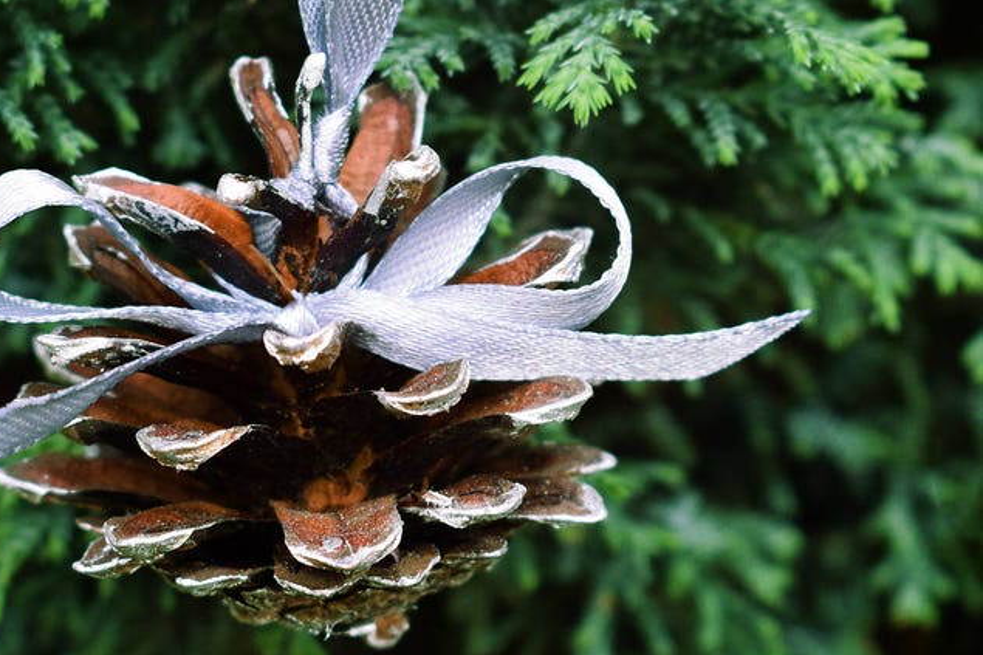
the ribbon tail at pixel column 27, row 421 camera depth - 21 centimetres
depth at the pine cone at pixel column 304, row 414 - 21 centimetres
pixel column 226, row 240 depth from viewpoint - 21 centimetres
distance from camera to pixel column 799, row 254 - 28 centimetres
pixel column 644, row 147 range from camera - 28 centimetres
pixel column 118, row 482 z-depth - 22 centimetres
